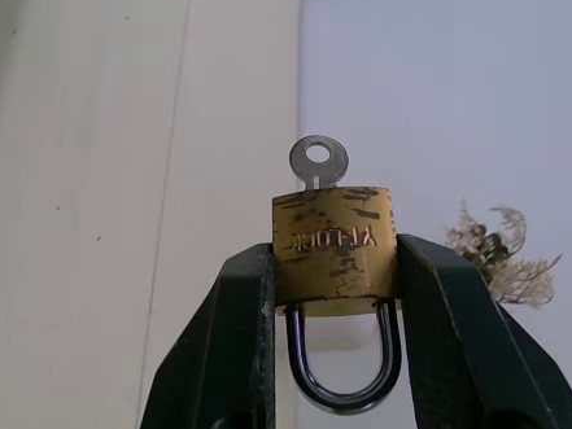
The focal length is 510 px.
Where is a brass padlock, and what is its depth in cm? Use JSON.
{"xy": [335, 241], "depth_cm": 9.4}
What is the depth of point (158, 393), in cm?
6.5
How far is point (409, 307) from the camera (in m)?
0.092
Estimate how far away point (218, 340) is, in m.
0.069
